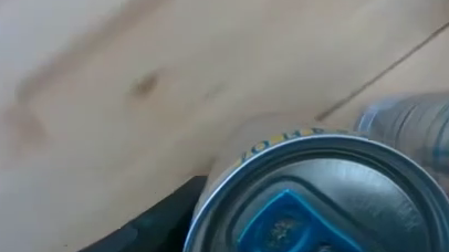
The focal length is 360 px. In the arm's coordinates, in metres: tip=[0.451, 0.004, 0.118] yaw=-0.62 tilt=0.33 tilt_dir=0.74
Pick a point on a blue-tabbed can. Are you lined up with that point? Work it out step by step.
Blue-tabbed can: at (323, 243)
Going straight down, the gripper lands at: (298, 193)
Gap right in the image: about -0.003 m
Gap up in the image: about 0.000 m
Image right, in the arm's axes = (cos(yaw), sin(yaw)) = (cos(-0.62), sin(-0.62)) = (0.814, -0.581)
Image up, in the arm's axes = (-sin(yaw), cos(yaw)) = (0.581, 0.814)
Move = gap right * image right + gap up * image up = -0.003 * (0.814, -0.581) + 0.000 * (0.581, 0.814) = (-0.002, 0.002) m
Goal = tip + move = (0.451, 0.004) + (-0.002, 0.002) = (0.449, 0.006) m
Distance to move = sqrt((-0.002)^2 + 0.002^2) = 0.003 m
Lined up (within 0.02 m)? 0.003 < 0.02, so yes
